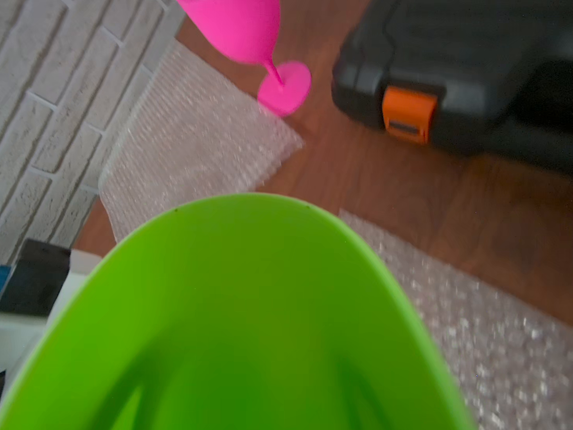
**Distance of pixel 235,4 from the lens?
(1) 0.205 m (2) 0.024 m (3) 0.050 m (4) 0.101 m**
(1) 0.205 m

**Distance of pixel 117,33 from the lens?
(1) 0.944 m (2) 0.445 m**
(2) 0.445 m

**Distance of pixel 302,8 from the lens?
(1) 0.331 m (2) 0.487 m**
(1) 0.331 m

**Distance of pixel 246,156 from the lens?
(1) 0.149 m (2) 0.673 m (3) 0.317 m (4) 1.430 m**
(3) 0.317 m

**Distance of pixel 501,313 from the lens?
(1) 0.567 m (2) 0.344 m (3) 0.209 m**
(3) 0.209 m

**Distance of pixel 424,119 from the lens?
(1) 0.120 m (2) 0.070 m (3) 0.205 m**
(3) 0.205 m

